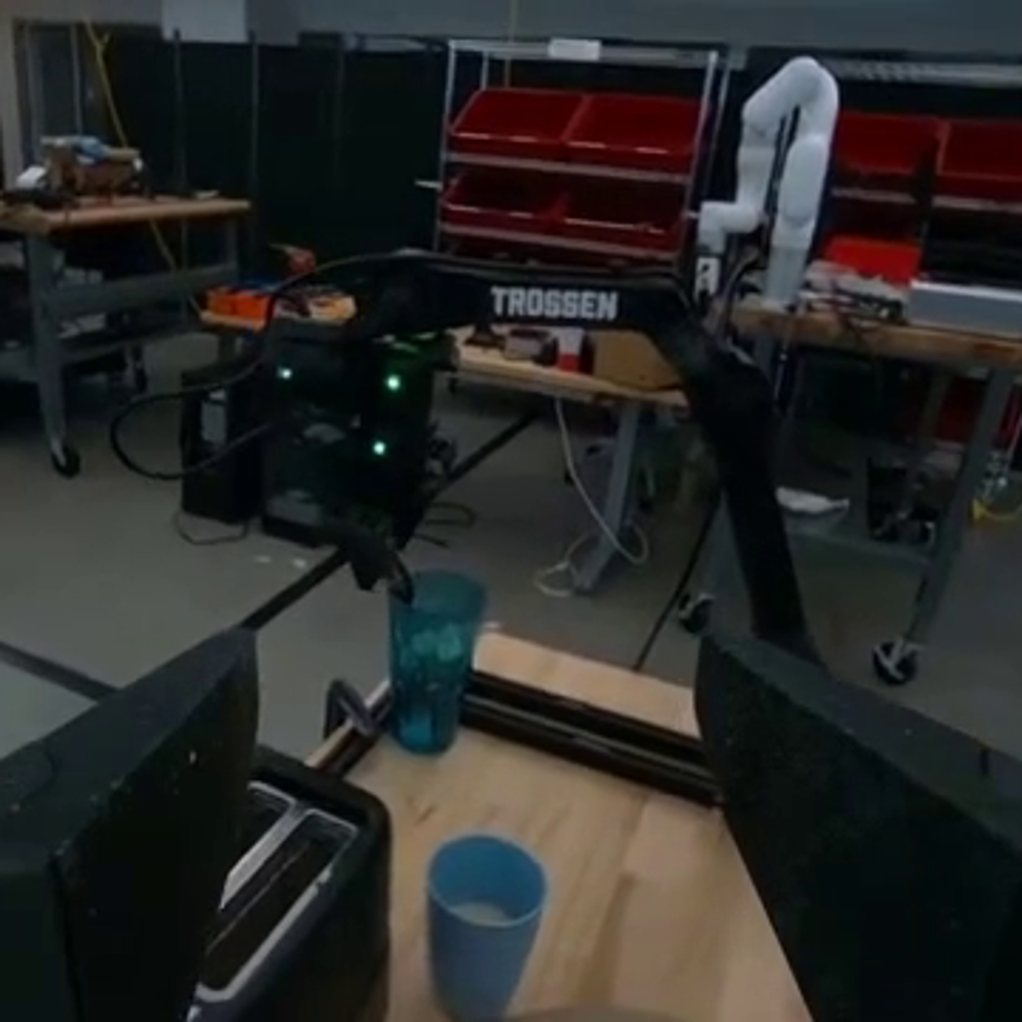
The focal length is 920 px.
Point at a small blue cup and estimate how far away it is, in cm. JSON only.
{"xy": [484, 884], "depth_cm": 61.8}
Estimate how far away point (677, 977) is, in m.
0.65
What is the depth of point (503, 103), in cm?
472.9
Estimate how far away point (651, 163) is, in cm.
439.2
